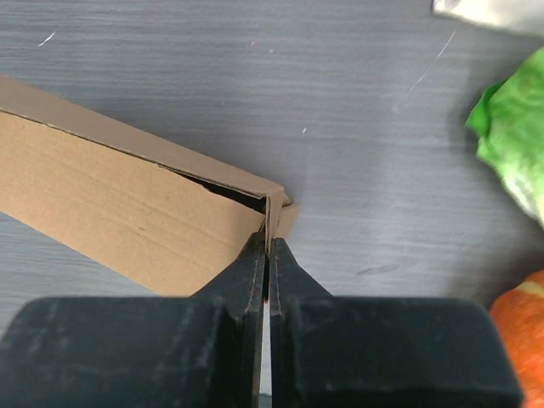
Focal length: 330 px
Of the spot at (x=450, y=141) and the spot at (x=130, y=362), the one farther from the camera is the spot at (x=450, y=141).
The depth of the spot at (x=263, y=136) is 354 millimeters.
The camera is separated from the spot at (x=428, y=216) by 341 millimeters.
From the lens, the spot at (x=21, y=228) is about 384 millimeters away.
